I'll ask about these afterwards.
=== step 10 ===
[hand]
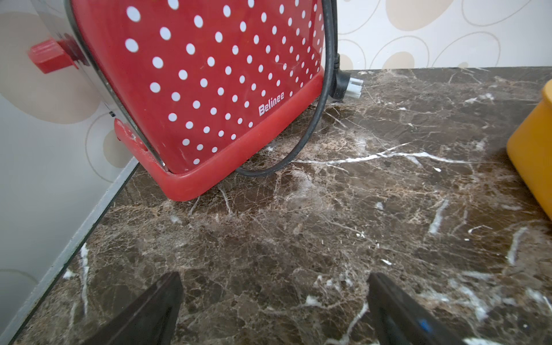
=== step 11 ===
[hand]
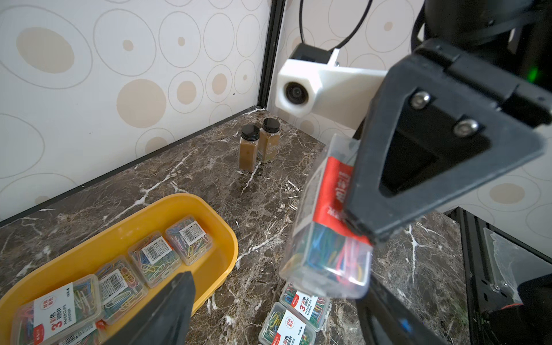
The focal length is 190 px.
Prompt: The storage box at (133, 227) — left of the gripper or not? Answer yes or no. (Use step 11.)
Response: yes

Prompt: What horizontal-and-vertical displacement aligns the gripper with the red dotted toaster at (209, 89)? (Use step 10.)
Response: 0.052 meters left and 0.073 meters up.

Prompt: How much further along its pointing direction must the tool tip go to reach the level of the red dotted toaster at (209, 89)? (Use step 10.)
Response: 0.107 meters along the approach axis.

